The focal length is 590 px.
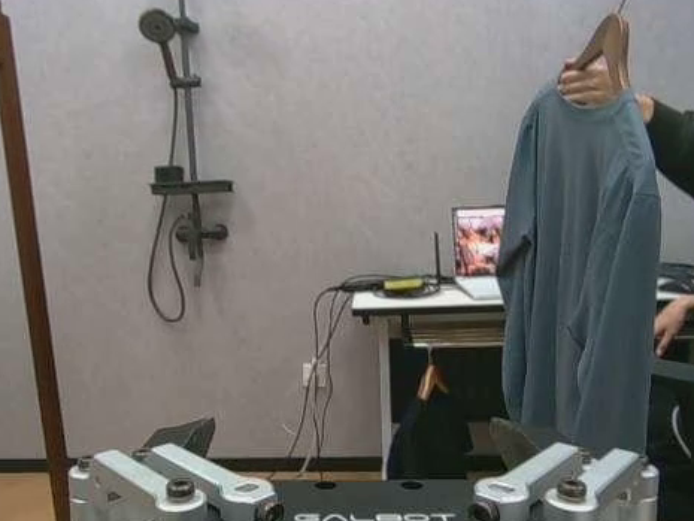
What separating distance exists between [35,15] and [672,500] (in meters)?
2.407

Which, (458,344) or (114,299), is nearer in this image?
(458,344)

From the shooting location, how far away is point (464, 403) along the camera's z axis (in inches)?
76.46

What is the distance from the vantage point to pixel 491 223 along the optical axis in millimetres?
1890

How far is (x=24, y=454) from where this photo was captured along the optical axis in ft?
7.403

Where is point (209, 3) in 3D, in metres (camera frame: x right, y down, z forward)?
(-0.477, -0.889, 2.053)

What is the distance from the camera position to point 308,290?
2137 mm

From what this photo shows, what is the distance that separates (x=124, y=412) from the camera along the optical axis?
2.216 metres

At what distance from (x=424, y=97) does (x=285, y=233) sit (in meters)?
0.675

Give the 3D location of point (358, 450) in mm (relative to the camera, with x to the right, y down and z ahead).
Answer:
(46, 722, 2186)

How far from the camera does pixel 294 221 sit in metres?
2.115

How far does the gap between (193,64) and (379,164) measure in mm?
746

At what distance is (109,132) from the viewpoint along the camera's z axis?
2111mm

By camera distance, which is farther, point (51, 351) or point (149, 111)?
point (149, 111)

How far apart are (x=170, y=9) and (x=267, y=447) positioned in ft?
5.347

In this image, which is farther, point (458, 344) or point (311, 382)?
point (311, 382)

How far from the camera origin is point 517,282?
3.477 ft

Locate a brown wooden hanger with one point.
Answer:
(606,42)
